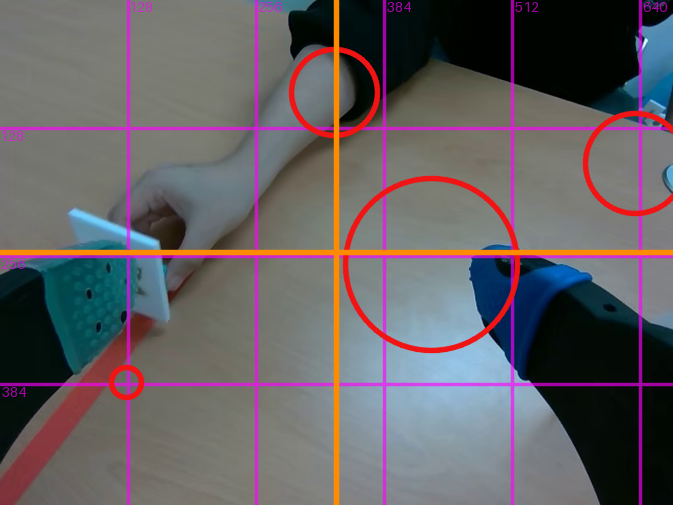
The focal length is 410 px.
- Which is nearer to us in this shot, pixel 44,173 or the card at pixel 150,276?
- the card at pixel 150,276
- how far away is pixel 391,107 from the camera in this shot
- 0.541 m
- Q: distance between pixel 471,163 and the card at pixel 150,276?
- 0.376 m
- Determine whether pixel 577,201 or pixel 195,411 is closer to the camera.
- pixel 195,411
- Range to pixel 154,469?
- 0.292 m
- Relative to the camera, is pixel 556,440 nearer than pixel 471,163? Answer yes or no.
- yes
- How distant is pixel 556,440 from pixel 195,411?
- 0.289 m
